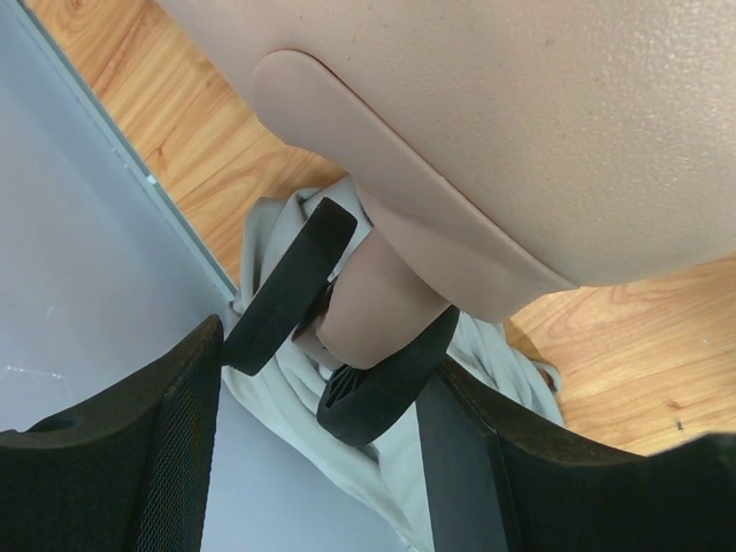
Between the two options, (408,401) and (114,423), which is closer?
(114,423)

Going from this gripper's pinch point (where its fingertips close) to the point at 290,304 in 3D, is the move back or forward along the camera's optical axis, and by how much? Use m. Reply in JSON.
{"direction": "back", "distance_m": 0.033}

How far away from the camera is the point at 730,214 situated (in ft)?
0.22

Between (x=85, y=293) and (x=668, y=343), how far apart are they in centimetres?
38.2

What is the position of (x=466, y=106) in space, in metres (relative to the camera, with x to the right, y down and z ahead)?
(0.012, -0.022, 0.064)

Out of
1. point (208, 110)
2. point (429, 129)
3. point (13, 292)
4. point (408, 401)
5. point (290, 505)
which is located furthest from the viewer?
point (290, 505)

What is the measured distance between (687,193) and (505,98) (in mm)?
26

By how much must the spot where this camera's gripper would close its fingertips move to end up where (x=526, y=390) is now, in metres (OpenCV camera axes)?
(0.109, 0.051, 0.167)

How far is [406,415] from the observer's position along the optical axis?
0.30 m

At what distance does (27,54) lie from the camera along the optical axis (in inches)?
15.57

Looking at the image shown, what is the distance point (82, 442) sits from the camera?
0.06 meters

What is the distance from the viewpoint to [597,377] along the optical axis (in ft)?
1.08

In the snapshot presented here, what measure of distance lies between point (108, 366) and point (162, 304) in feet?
0.24

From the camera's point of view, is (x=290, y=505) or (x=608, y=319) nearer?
(x=608, y=319)

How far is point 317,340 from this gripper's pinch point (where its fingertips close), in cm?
2.9

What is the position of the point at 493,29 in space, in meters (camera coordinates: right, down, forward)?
(0.014, -0.028, 0.058)

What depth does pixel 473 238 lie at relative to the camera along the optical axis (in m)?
0.08

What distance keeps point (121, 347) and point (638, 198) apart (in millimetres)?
349

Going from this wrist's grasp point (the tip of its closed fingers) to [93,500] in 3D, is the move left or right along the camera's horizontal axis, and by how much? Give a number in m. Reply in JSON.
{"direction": "left", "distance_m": 0.023}

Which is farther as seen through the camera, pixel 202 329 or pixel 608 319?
pixel 608 319

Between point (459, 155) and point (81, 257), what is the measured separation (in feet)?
1.17

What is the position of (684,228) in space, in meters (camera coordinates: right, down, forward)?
(0.042, -0.006, 0.068)

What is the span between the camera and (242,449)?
1.233ft

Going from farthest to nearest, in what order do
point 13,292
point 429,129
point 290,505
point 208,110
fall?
point 290,505 > point 208,110 > point 13,292 > point 429,129

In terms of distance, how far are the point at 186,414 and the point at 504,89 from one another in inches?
3.21

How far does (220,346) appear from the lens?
0.431 feet

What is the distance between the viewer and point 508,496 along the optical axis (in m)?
0.07
